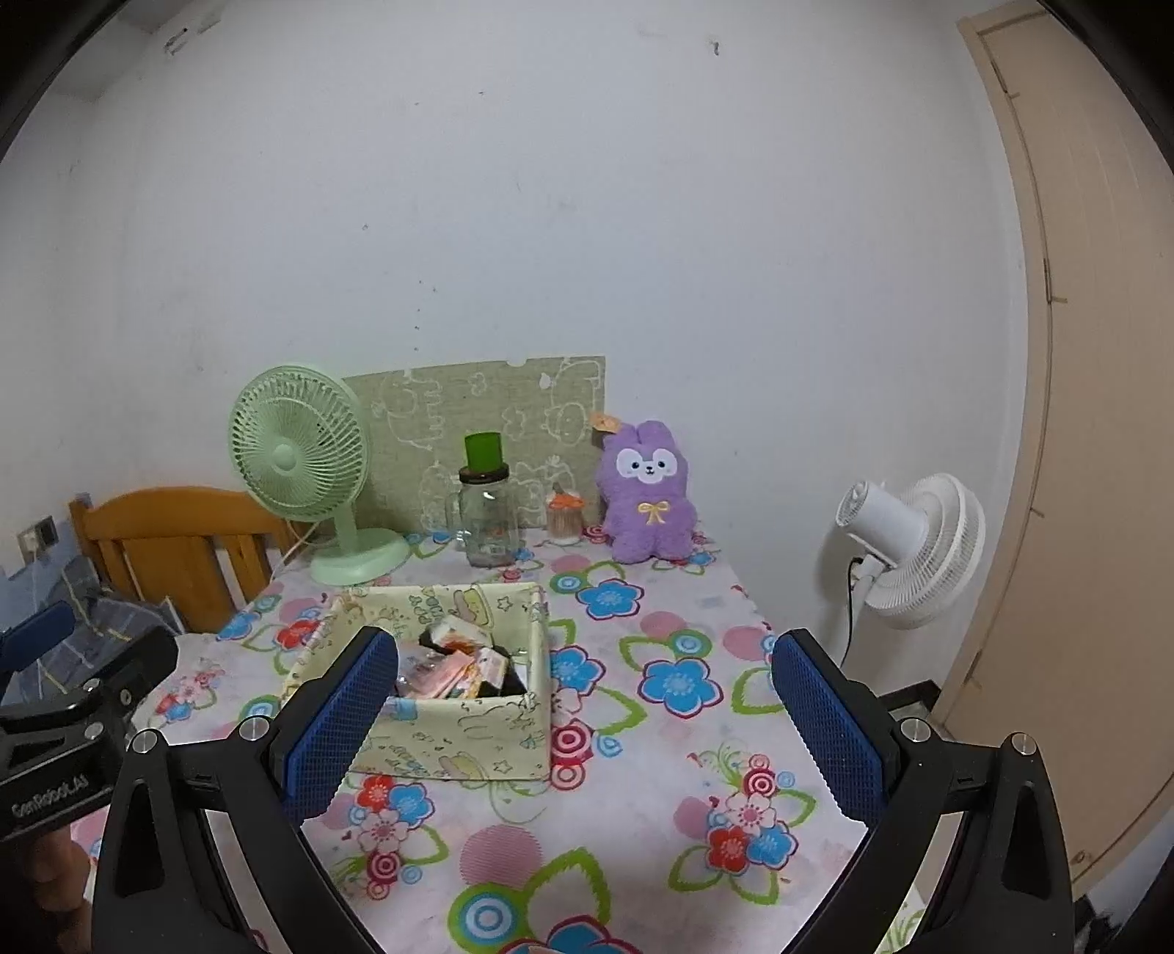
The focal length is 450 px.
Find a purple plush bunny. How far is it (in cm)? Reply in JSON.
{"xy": [646, 490], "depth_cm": 63.4}
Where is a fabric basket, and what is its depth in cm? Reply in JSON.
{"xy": [469, 727], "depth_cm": 26.9}
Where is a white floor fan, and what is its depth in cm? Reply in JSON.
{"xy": [914, 540], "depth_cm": 60.3}
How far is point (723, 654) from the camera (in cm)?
43.7
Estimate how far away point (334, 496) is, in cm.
52.9
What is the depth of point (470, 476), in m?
0.597
